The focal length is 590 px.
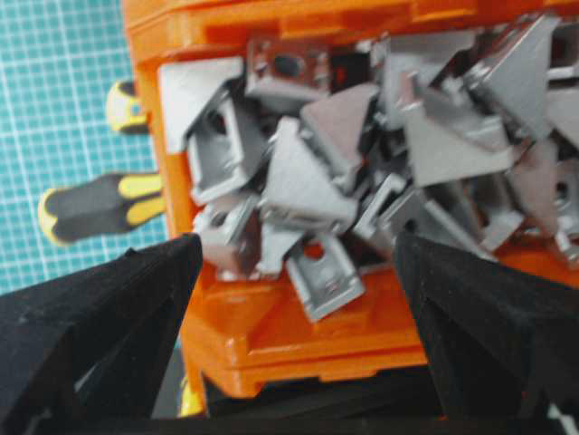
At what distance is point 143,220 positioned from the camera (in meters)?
0.279

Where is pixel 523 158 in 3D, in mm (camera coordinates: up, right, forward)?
(23, 79, 196)

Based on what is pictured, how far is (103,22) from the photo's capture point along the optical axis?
418 mm

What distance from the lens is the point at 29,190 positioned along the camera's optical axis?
1.462 feet

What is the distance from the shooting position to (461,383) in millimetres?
117

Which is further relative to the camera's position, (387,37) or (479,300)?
(387,37)

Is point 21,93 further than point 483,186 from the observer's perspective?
Yes

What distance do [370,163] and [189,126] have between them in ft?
0.224

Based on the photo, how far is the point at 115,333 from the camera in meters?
0.101

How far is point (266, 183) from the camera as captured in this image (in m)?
0.198

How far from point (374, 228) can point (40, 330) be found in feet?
0.385

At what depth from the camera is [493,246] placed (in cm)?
19.9

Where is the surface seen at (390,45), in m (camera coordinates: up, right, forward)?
(0.055, 0.032, 0.178)

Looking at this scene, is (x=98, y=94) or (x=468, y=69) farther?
(x=98, y=94)

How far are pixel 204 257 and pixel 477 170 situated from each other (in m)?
0.095

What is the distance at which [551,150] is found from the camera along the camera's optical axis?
19.8cm

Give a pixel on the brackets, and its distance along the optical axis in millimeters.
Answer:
(339, 126), 179 millimeters
